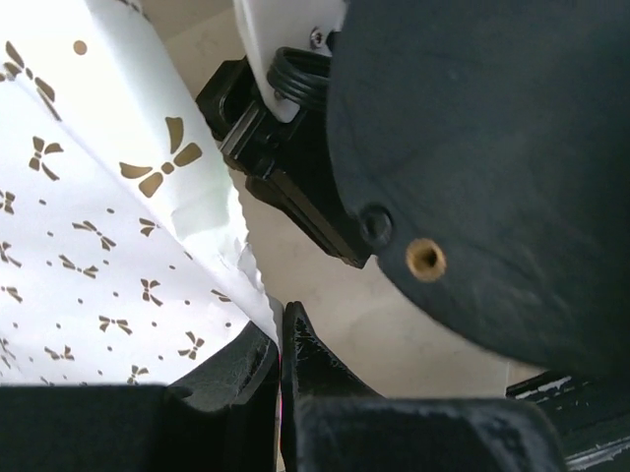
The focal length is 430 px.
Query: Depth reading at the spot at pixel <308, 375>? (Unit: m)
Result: Around 0.082 m.
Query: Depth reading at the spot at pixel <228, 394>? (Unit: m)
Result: Around 0.071 m.
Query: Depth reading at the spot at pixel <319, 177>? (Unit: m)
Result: Around 0.137 m.
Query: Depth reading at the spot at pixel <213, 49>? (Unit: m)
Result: Around 0.346 m.
